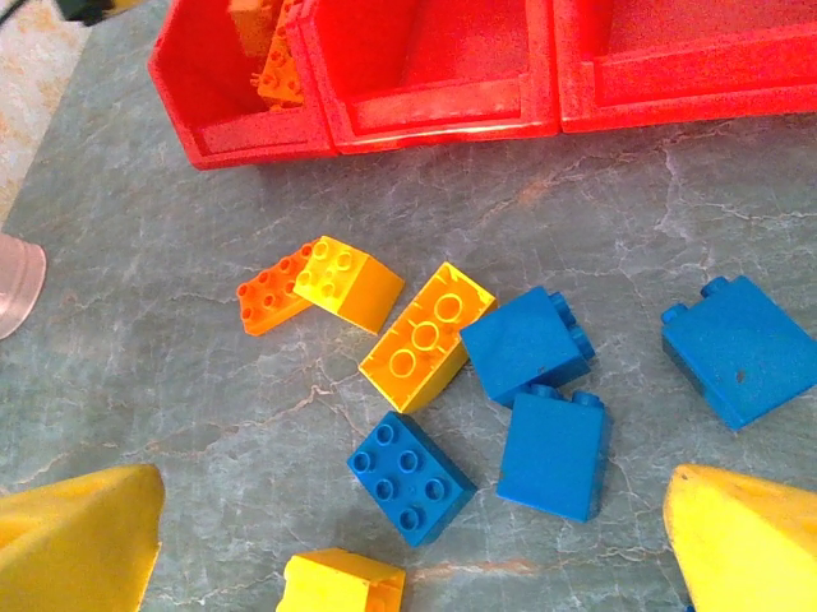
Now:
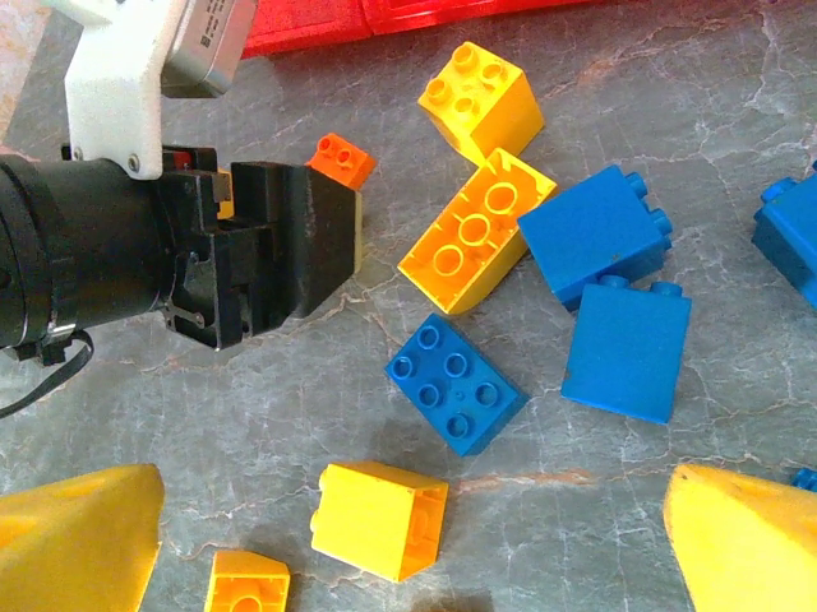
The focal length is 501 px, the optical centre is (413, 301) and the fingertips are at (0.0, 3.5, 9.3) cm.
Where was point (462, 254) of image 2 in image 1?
[415, 357]
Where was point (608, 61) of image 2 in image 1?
[542, 183]
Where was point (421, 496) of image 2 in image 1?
[378, 586]
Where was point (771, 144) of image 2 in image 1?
[677, 264]
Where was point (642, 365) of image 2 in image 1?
[565, 469]
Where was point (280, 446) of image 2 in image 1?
[252, 532]
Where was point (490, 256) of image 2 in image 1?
[439, 361]
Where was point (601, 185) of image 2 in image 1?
[529, 303]
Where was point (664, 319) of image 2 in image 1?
[582, 427]
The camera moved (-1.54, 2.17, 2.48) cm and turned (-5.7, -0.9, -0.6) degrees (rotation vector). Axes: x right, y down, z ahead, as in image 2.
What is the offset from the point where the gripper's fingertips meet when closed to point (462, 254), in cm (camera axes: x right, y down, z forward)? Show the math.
In image 1: (415, 357)
Lens distortion: small
Corrected for the turn = (415, 357) rotated by (5.7, 0.9, 0.6) degrees = (423, 307)
Parallax in y = 307 - 254 = 53 px
Pixels from centre = 307 - 301 = 6 px
Depth = (focal length × move down - pixels from centre × move ahead) / parallax = (501 × 2.17 - 6 × 2.48) / 53 = (1087.17 - 14.88) / 53 = 1072.29 / 53 = 20.2 cm
Right of the camera = (x - centre x) × depth / focal length = (462 - 413) × 20.2 / 501 = 2.0 cm
Down from the camera = (y - centre y) × depth / focal length = (254 - 301) × 20.2 / 501 = -1.9 cm
From the fingertips = (right, down, depth) - fingertips = (2.0, -1.9, 20.2) - (0.0, 3.5, 9.3) = (2.0, -5.4, 10.9) cm
Between the fingers? no
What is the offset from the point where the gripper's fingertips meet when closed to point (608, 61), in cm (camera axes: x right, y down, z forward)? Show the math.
In image 1: (542, 183)
Lens distortion: small
Corrected for the turn = (542, 183) rotated by (5.7, 0.9, 0.6) degrees = (556, 130)
Parallax in y = 130 - 61 = 69 px
Pixels from centre = 130 - 301 = -171 px
Depth = (focal length × move down - pixels from centre × move ahead) / parallax = (501 × 2.17 - (-171) × 2.48) / 69 = (1087.17 - (-424.08)) / 69 = 1511.25 / 69 = 21.9 cm
Right of the camera = (x - centre x) × depth / focal length = (608 - 413) × 21.9 / 501 = 8.5 cm
Down from the camera = (y - centre y) × depth / focal length = (61 - 301) × 21.9 / 501 = -10.5 cm
From the fingertips = (right, down, depth) - fingertips = (8.5, -10.5, 21.9) - (0.0, 3.5, 9.3) = (8.5, -14.0, 12.6) cm
Between the fingers? no
